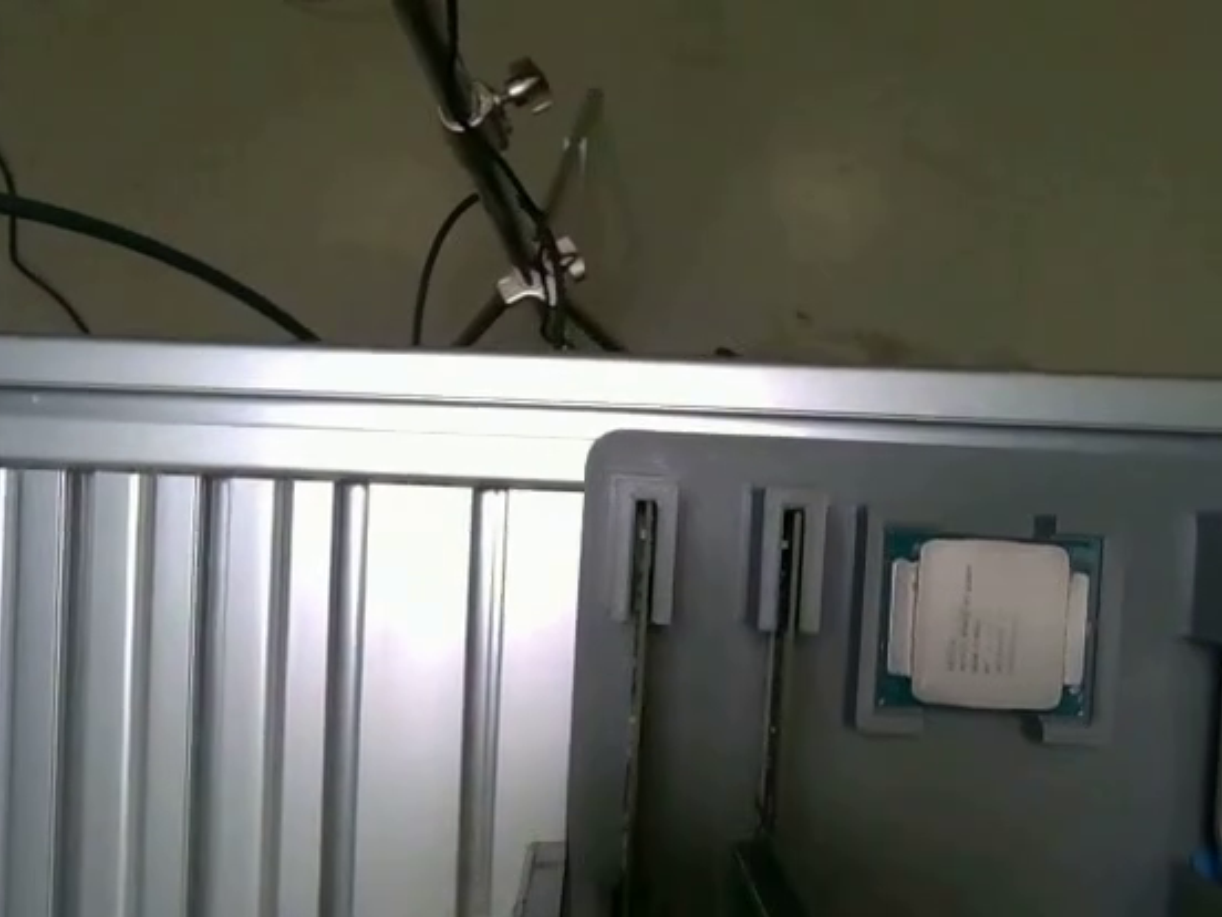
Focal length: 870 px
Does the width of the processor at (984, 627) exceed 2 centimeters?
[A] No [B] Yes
B
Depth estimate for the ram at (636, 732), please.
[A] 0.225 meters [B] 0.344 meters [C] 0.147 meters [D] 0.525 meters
A
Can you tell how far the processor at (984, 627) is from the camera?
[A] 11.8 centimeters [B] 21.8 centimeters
B
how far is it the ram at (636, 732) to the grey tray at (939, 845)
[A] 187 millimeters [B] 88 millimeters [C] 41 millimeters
B
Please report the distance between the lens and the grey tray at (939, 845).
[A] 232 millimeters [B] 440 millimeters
A
